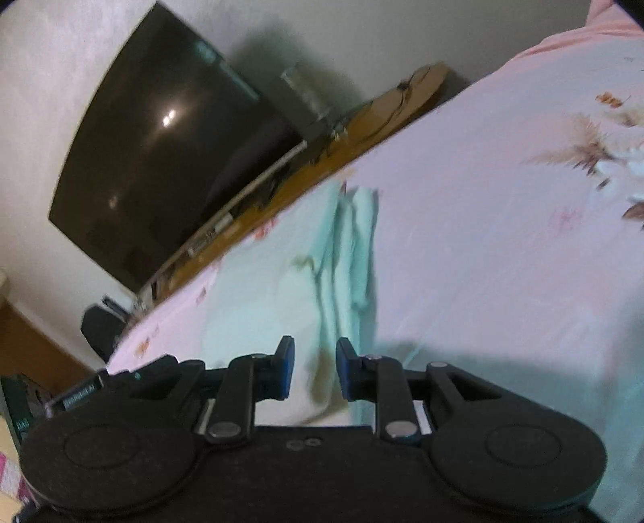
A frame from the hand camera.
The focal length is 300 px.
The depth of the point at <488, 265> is 16.5 centimeters.
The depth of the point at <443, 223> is 21.6 centimeters.
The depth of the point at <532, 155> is 18.5 centimeters.
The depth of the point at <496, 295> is 14.9 centimeters.
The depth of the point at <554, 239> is 13.8 centimeters.
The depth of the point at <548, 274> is 13.1 centimeters.
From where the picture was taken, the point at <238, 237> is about 94.4 centimeters away.
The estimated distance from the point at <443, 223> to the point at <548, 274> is 9.9 centimeters.
